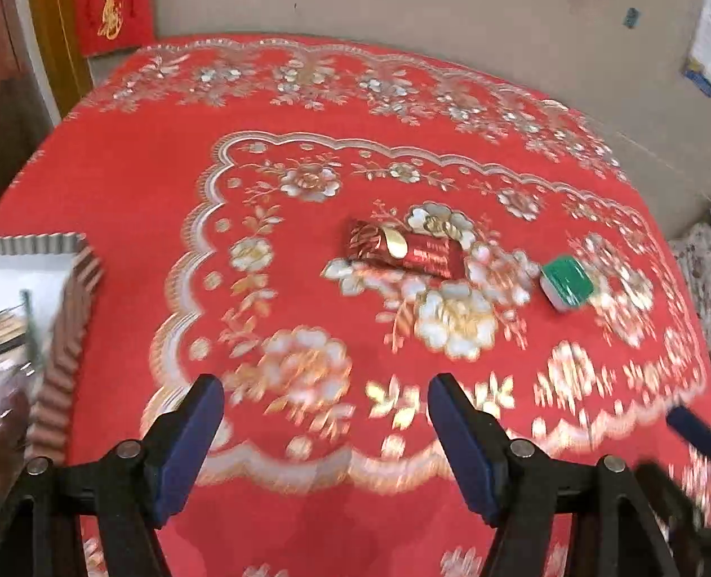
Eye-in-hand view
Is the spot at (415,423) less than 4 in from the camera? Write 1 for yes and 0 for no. 0
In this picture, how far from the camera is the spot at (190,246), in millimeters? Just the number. 211
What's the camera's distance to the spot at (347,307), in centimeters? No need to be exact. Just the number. 21
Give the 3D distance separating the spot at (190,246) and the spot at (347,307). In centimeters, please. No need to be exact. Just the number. 11
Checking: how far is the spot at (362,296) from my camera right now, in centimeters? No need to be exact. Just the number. 22
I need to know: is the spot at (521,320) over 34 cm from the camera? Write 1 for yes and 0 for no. 0
